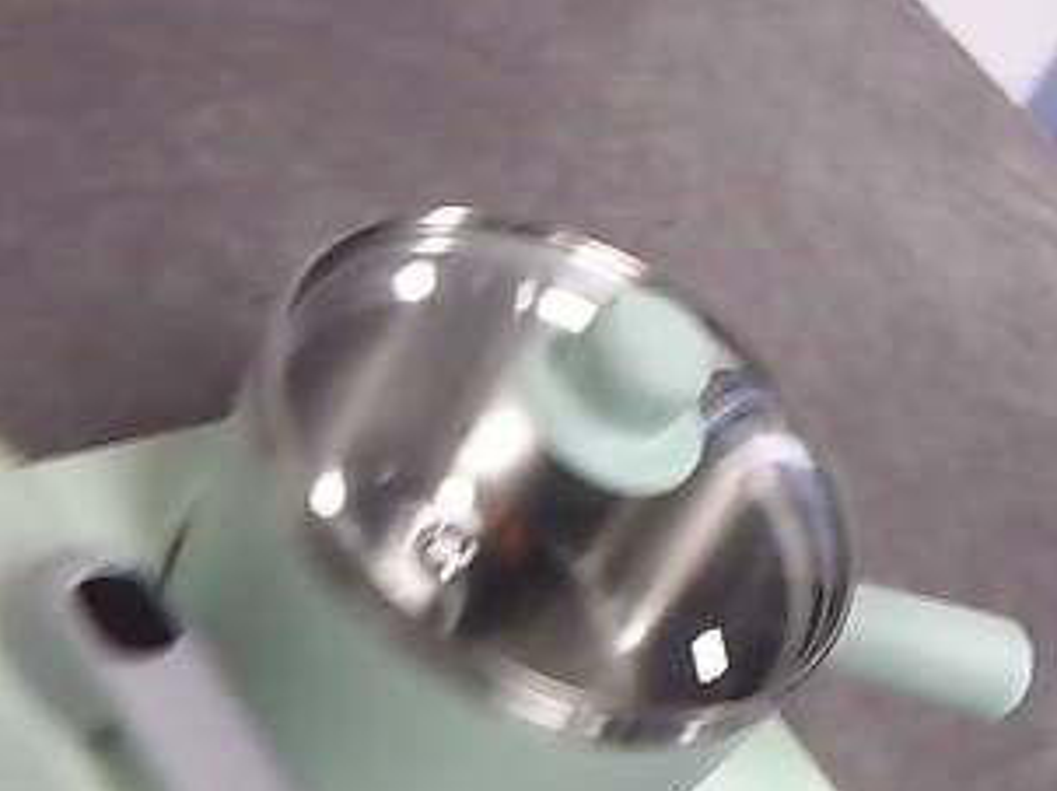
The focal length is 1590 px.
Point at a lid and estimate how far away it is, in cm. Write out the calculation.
Pixel: (516, 435)
Opposite edges: (316, 260), (785, 686)
Span in pixels = sqrt((785 - 316)^2 + (686 - 260)^2) = 634 px
True span: about 15.2 cm
Depth = focal length * true span / span in pixels = 1590 * 15.2 / 634 = 38.1 cm
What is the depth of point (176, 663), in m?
0.320
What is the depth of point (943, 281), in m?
0.836
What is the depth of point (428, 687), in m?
0.340
